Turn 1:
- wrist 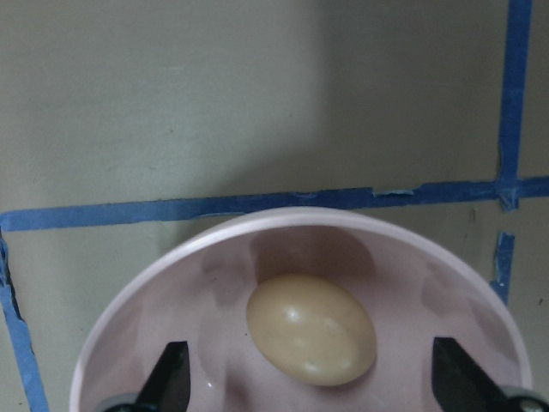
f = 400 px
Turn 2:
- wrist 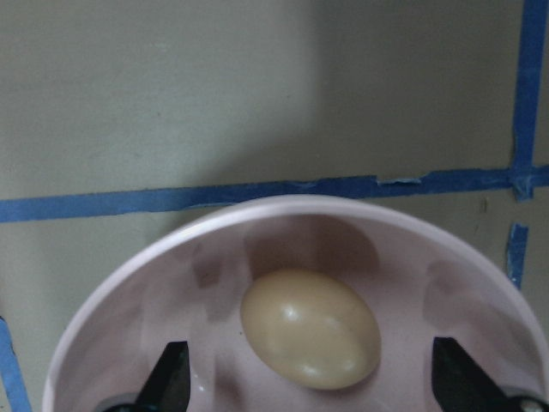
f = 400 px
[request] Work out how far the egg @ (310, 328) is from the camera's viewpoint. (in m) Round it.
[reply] 0.15 m
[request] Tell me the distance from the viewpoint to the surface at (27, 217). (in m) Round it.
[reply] 0.17 m
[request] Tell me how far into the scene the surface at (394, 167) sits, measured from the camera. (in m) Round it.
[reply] 0.17 m
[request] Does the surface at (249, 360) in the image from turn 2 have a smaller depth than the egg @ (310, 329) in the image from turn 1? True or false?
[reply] false
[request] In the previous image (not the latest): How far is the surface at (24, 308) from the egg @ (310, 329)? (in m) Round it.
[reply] 0.14 m
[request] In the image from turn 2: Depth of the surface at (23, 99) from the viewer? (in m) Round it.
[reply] 0.16 m
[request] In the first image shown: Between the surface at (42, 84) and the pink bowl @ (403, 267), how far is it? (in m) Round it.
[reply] 0.17 m
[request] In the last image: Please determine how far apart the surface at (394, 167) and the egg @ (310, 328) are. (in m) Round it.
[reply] 0.07 m
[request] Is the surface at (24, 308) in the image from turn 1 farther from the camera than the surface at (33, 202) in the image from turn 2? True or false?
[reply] true
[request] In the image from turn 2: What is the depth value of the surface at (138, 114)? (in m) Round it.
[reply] 0.16 m
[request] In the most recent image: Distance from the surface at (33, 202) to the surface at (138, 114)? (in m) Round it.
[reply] 0.06 m
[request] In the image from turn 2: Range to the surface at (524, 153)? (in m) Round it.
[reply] 0.17 m
